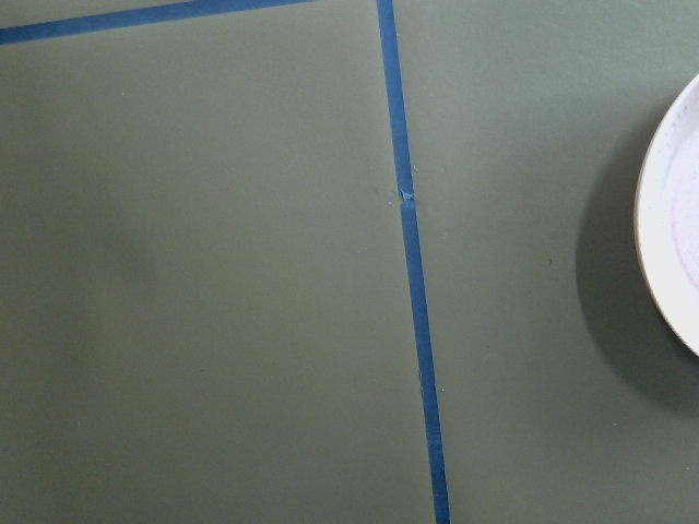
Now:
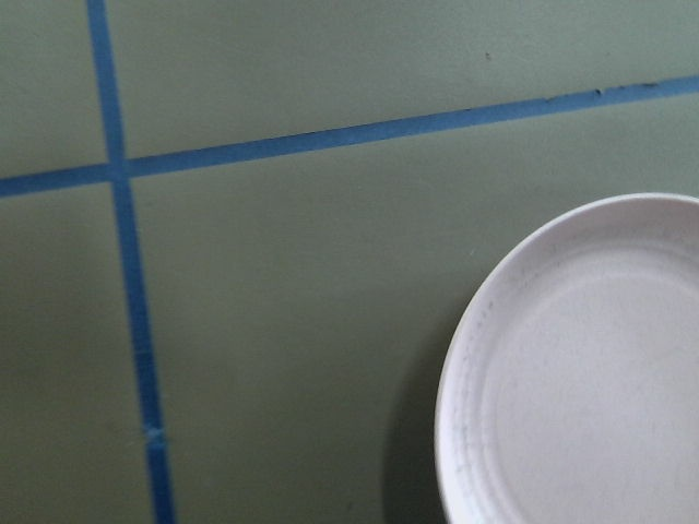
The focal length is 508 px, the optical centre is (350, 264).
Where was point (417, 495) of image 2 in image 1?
[604, 257]
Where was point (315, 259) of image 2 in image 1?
[538, 65]
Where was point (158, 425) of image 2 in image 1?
[410, 191]
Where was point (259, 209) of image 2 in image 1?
[495, 20]
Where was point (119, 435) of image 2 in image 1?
[381, 196]
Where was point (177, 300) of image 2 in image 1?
[427, 94]
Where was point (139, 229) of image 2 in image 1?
[398, 34]
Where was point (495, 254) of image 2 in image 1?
[689, 69]
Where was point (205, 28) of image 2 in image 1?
out of view
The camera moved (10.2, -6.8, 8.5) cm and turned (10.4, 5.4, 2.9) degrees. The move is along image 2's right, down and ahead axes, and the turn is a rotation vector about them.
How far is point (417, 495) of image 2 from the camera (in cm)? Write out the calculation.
Same point in image 1: (604, 257)
Lens distortion: small
Corrected for the turn = (604, 257) rotated by (-10.4, -5.4, -2.9) degrees = (551, 337)
Parallax in y = 337 - 495 = -158 px
Pixels from centre = 337 - 264 = 73 px
Depth = (focal length * move down - pixels from centre * move ahead) / parallax = (508 * (-6.8) - 73 * 8.5) / (-158) = (-3454.4 - 620.5) / (-158) = -4074.9 / (-158) = 25.8 cm
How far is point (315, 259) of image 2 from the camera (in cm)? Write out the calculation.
Same point in image 1: (538, 65)
Lens distortion: small
Corrected for the turn = (538, 65) rotated by (-10.4, -5.4, -2.9) degrees = (470, 162)
Parallax in x = 470 - 315 = 155 px
Pixels from centre = 470 - 350 = 120 px
Depth = (focal length * move right - pixels from centre * move ahead) / parallax = (508 * 10.2 - 120 * 8.5) / 155 = (5181.6 - 1020) / 155 = 4161.6 / 155 = 26.8 cm
